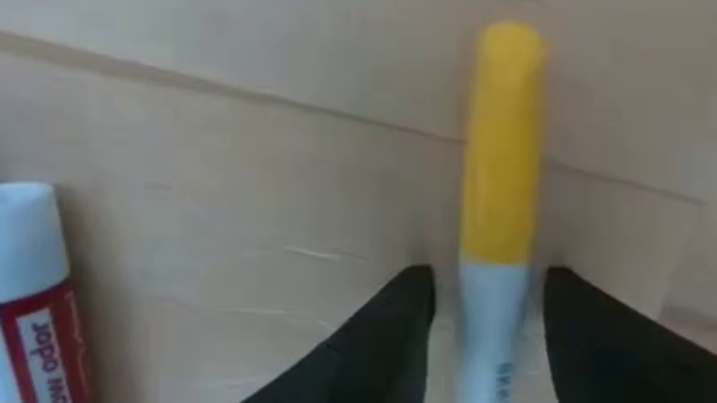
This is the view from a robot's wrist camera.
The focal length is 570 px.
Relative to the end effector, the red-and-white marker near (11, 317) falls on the left.
